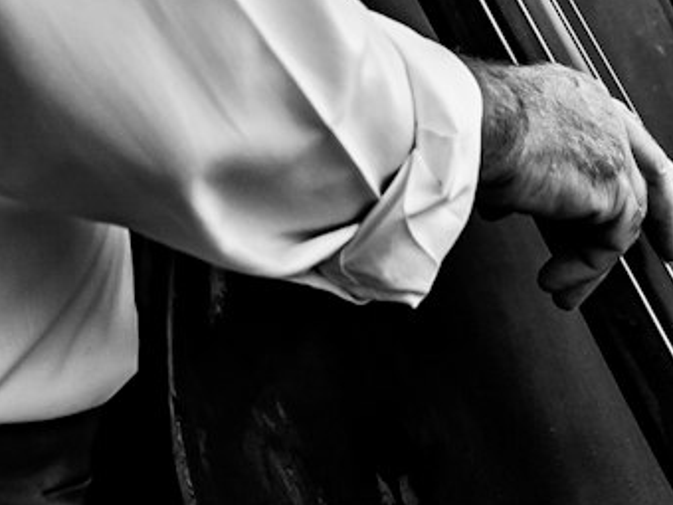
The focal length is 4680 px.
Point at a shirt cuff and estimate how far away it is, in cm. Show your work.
Position in the image: (414, 185)
Edge pixels: (383, 298), (452, 52)
Size in the image = √((452 - 383)² + (298 - 52)²) = 255 px
Physical size ≈ 11.7 cm
Depth = focal length × physical size / size in the image = 4680 × 11.7 / 255 = 214.7 cm
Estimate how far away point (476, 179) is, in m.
2.170
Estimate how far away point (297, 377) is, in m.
2.337
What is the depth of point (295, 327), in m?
2.337
